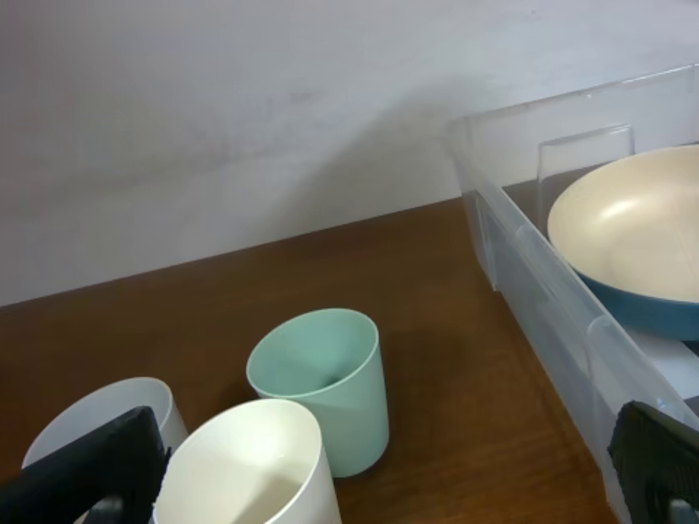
### I want to know how far the surface at (609, 172) is from the surface at (137, 361).
18.6 in

### I want to know how far the surface at (243, 373) is from the surface at (5, 322).
16.2 in

### I want to know how far the surface at (233, 163) is from the surface at (440, 274).
11.8 in

### I need to know which of the surface at (609, 172) and the surface at (24, 339) is farther from the camera.
The surface at (24, 339)

### If I'm looking through this camera, how far away is the surface at (233, 163)?
23.6 in

### Estimate how far from the lens the surface at (137, 361) is.
18.8 in

### what is distance of the surface at (440, 274) to the camera
18.5 in

### Range to the surface at (5, 322)?
25.2 in

